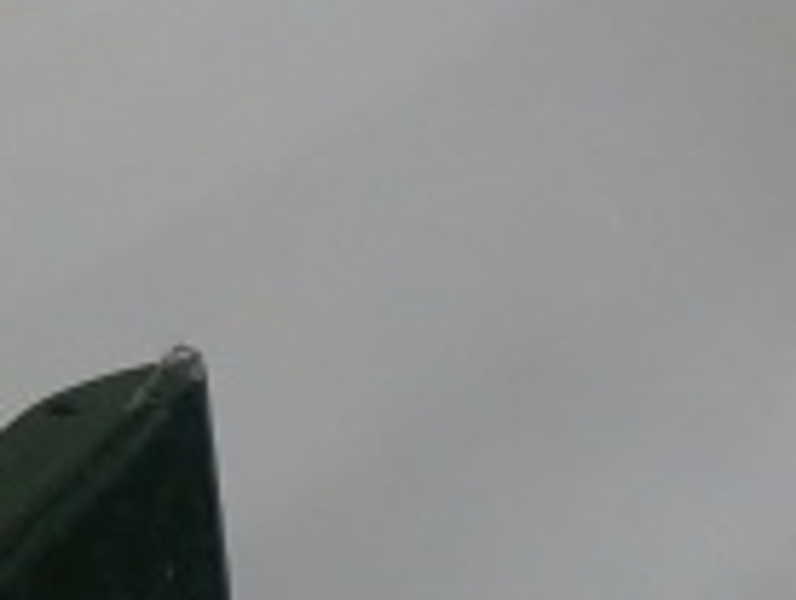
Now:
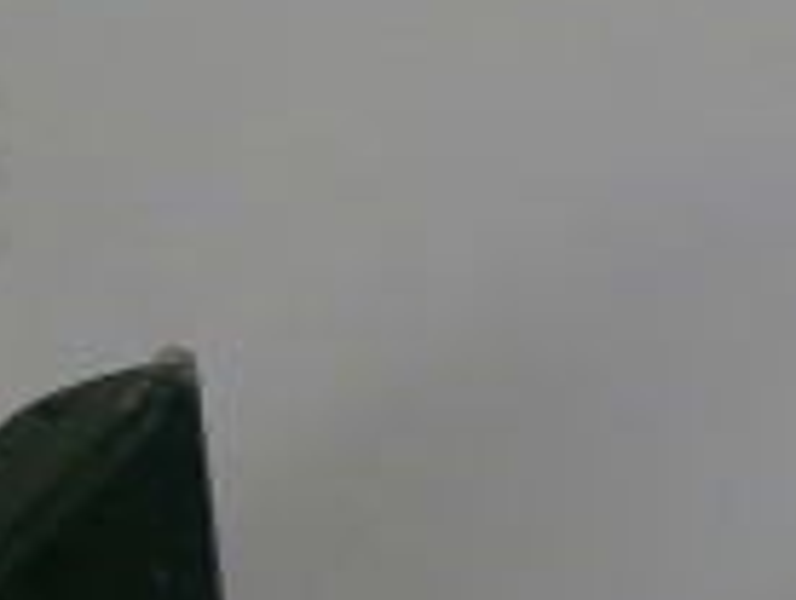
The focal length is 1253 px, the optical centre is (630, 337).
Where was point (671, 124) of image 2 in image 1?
[630, 361]
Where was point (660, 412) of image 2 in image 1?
out of view
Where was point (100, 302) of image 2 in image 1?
hidden
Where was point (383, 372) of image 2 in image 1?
out of view
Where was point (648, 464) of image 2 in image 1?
out of view
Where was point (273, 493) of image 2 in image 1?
out of view
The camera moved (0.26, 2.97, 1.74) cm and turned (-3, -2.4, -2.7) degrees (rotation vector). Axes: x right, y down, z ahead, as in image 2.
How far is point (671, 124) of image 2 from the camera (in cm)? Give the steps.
Match in image 1: (630, 361)
Lens distortion: small
Without the rotation = (630, 361) rotated by (3, 2.4, 2.7) degrees = (683, 297)
Parallax in y = 297 − 124 = 173 px
Pixels from centre = 297 − 337 = -40 px
Depth = (focal length × move down − pixels from centre × move ahead) / parallax = (1253 × 2.97 − (-40) × 1.74) / 173 = (3721.41 − (-69.6)) / 173 = 3791.01 / 173 = 21.9 cm
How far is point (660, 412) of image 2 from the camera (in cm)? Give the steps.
Match in image 1: out of view, so can't triangulate
Depth ≈ 18.4 cm
